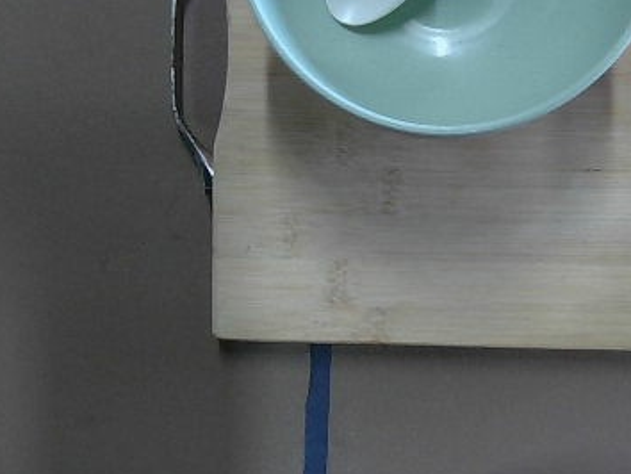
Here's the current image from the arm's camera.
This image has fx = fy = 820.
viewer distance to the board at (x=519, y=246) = 33.1 centimetres
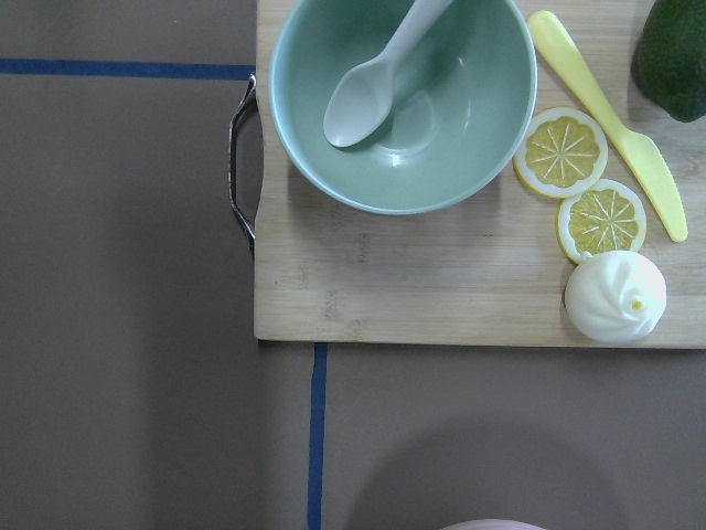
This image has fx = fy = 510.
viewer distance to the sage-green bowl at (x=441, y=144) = 30.7 centimetres
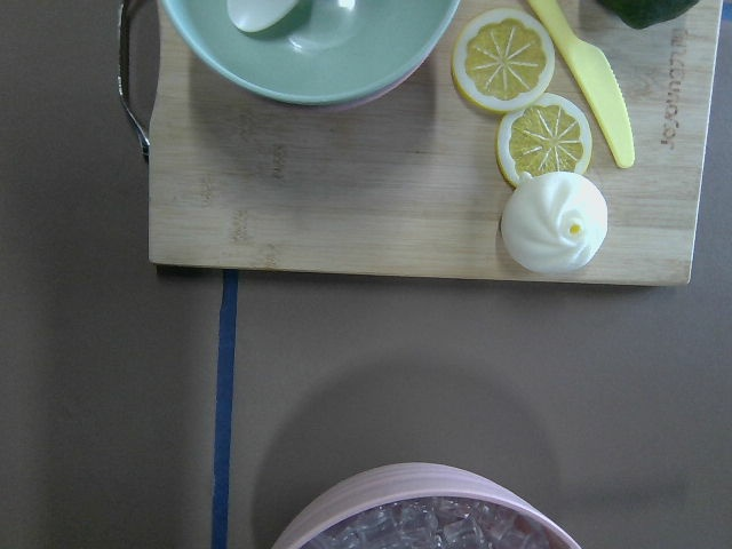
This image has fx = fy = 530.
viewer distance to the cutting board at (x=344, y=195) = 30.9 centimetres
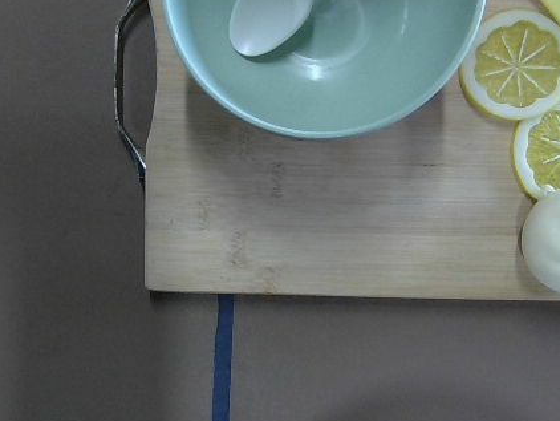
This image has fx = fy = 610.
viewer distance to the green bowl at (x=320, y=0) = 30.9 centimetres
